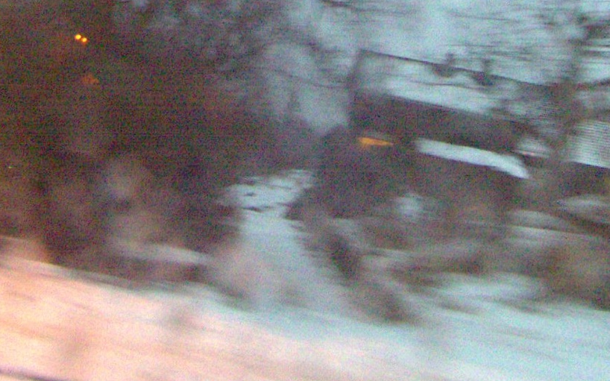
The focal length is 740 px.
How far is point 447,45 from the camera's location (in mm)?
16191

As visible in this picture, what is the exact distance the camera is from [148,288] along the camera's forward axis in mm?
7106

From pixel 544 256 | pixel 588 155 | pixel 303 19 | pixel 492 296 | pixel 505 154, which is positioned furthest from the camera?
pixel 588 155

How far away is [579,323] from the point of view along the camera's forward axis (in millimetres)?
7073

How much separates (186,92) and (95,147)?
1.09 meters

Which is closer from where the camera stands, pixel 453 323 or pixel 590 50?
pixel 453 323

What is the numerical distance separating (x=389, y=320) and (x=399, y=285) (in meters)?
0.78

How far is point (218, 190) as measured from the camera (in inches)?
341

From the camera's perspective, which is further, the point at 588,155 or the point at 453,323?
the point at 588,155

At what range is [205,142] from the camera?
27.8 feet

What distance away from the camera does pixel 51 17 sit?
789 centimetres

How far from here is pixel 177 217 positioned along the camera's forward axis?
7.96 meters

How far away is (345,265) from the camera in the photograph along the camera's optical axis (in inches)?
613

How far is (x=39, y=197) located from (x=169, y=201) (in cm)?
143

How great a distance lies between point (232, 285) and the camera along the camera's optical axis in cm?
777

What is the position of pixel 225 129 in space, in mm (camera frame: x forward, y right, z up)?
(8690, -946, 696)

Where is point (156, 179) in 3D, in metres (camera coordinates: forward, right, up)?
(7.36, -1.49, 0.11)

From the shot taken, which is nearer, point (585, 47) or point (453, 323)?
point (453, 323)

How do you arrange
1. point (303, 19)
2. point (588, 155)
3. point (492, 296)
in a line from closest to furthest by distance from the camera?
point (492, 296)
point (303, 19)
point (588, 155)

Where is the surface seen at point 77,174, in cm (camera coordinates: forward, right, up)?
(819, -255, 17)

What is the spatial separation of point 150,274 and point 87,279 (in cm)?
61

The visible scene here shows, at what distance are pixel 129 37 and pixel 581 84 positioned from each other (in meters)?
10.8

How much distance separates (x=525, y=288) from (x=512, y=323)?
1.84 metres
